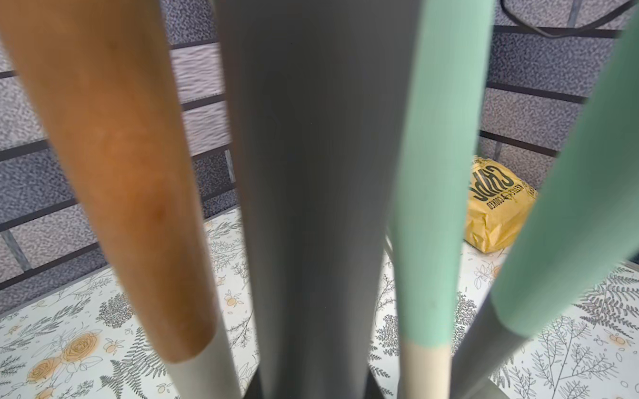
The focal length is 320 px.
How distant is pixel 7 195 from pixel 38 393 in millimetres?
256

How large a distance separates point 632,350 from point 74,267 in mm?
787

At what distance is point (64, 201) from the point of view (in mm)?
490

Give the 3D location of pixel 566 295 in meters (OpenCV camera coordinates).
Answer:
(0.050, 0.018, 0.068)

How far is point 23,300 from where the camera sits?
0.501 m

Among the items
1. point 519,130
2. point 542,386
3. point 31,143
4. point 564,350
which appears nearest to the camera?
point 542,386

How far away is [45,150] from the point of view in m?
0.450

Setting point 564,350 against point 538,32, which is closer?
point 564,350

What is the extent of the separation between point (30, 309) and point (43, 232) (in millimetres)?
106

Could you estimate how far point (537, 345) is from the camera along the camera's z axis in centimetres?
39.8

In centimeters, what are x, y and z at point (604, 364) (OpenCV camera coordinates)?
(31.4, 17.0, 37.7)

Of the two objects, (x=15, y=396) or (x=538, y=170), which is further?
(x=538, y=170)

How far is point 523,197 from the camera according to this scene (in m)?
0.575

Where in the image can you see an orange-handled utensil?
[103,118]

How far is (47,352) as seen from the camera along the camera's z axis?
0.411 meters

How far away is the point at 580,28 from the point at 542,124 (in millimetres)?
149

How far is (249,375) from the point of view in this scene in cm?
38.1

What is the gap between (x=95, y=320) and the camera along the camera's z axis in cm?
44.7
